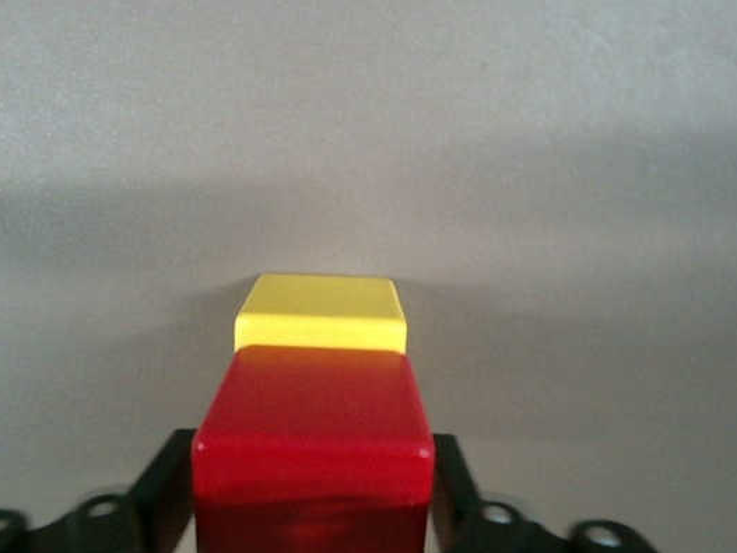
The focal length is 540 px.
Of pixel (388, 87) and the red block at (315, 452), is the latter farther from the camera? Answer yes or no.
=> No.
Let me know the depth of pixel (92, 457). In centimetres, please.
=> 22.2 centimetres.
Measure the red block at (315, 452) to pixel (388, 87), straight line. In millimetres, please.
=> 128 millimetres.
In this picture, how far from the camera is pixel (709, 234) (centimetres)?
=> 20.4 centimetres.
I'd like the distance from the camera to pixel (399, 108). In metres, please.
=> 0.191 metres.
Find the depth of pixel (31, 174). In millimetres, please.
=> 194 millimetres.
